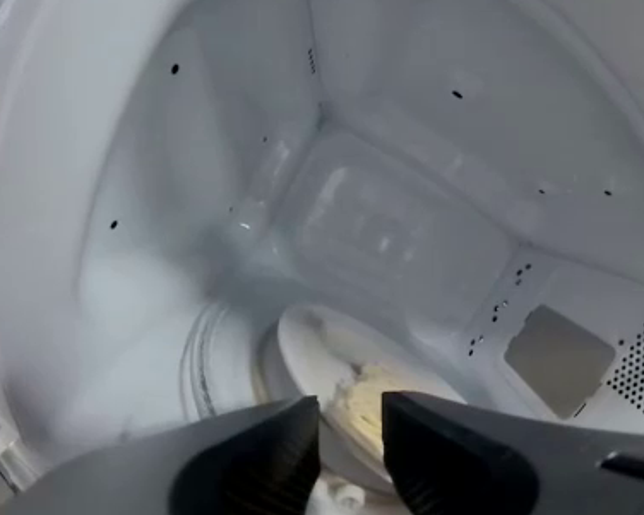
Prompt: Tell me if the spot at <487, 219> is beyond 7.1 in from the camera. Write 1 for yes and 0 for no.
Response: 1

Prompt: What's the z-distance of the spot at <304, 129> from the camera?
Response: The camera is separated from the spot at <304, 129> by 8.9 in.

Prompt: Distance from the spot at <304, 129> to the spot at <557, 235>?
Response: Measured point to point, the spot at <557, 235> and the spot at <304, 129> are 10.2 in apart.

